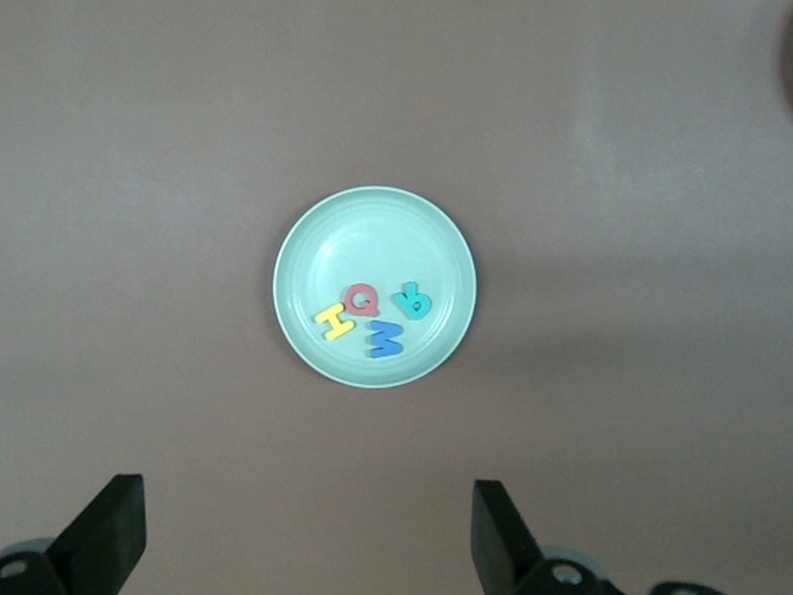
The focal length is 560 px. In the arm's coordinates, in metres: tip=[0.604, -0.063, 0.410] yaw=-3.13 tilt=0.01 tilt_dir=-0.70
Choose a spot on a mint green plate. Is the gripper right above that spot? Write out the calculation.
Mint green plate: at (369, 240)
Where the gripper would land: (338, 325)
Gap right in the picture ~ 0.034 m
Gap up in the picture ~ 0.086 m
Picture right, in the arm's axes = (cos(yaw), sin(yaw)) = (cos(-3.13), sin(-3.13)) = (-1.000, -0.012)
Picture up, in the arm's axes = (-sin(yaw), cos(yaw)) = (0.012, -1.000)
Move = gap right * picture right + gap up * picture up = 0.034 * (-1.000, -0.012) + 0.086 * (0.012, -1.000) = (-0.033, -0.086) m
New position = tip + move = (0.604, -0.063) + (-0.033, -0.086) = (0.571, -0.149) m
Length of the move = sqrt((-0.033)**2 + (-0.086)**2) = 0.092 m
Lined up (within 0.02 m)? 0.092 >= 0.02, so no
